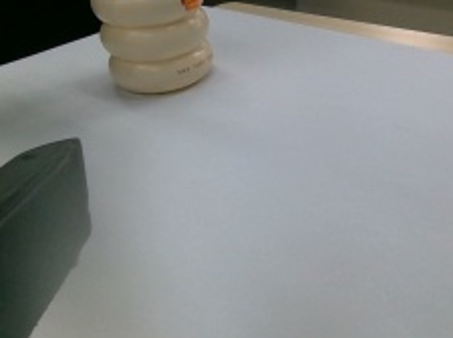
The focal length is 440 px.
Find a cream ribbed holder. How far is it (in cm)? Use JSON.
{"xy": [152, 15], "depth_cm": 36.6}
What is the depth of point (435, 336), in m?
0.180
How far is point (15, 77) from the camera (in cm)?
48.6
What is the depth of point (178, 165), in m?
0.306
